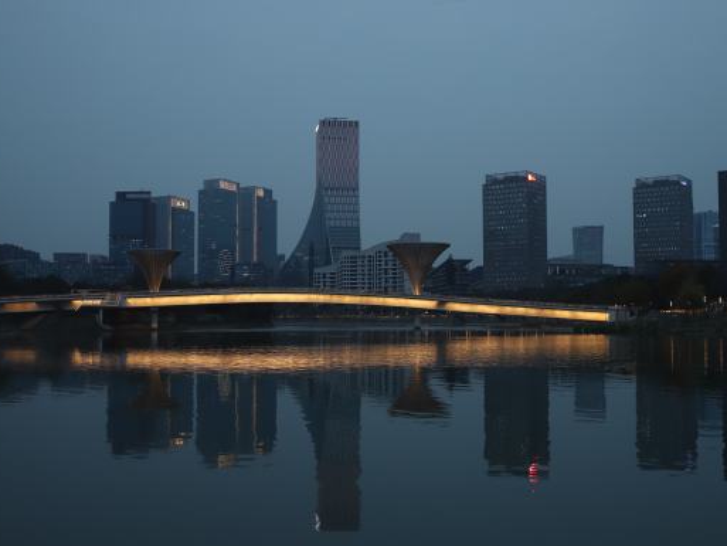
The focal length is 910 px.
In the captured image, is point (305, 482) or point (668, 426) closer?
point (305, 482)

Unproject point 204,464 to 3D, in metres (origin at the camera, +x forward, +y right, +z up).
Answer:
(16.41, -2.84, -3.43)

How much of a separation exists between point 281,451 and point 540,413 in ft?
27.7

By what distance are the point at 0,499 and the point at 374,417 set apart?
1107 cm

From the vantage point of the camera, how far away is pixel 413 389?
3094 cm

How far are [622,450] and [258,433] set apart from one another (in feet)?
25.9

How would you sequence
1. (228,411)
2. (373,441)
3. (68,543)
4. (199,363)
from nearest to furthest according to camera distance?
(68,543) < (373,441) < (228,411) < (199,363)

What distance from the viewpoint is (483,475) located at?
15.2 metres

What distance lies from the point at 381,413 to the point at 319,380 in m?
10.7

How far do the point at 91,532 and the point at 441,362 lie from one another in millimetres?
35957

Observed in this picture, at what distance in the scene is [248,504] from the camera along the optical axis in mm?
13223

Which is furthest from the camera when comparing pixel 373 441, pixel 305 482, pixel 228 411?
pixel 228 411

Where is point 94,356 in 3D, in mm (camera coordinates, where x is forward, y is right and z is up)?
(54501, -15956, -4965)

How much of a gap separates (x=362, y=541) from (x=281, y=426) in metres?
10.3

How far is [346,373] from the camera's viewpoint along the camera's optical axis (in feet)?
125

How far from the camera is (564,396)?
27845 mm

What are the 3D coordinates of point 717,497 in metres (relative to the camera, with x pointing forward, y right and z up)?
(13.25, 5.23, -3.31)

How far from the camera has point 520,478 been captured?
1497 centimetres

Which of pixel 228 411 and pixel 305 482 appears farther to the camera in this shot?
pixel 228 411

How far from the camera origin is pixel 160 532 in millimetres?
11747

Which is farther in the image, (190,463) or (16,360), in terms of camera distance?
(16,360)

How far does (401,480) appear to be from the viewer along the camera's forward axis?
14.9 metres

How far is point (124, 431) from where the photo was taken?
20.7 metres
